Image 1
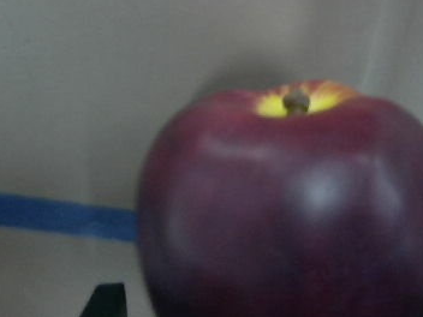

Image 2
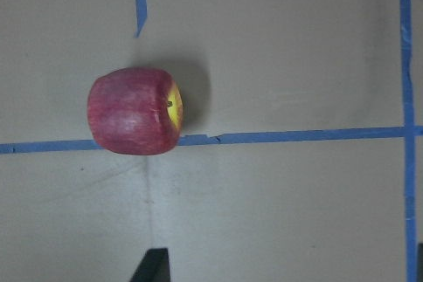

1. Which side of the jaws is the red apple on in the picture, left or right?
left
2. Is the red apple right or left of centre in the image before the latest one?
right
